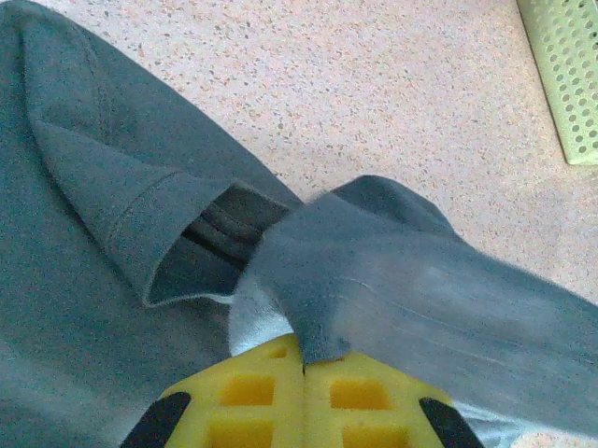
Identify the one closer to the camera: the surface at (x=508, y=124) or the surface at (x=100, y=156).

the surface at (x=100, y=156)

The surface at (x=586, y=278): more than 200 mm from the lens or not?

yes

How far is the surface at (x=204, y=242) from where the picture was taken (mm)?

202 mm

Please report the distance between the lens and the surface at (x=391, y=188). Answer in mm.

209 mm

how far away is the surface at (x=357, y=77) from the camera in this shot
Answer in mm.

324 mm

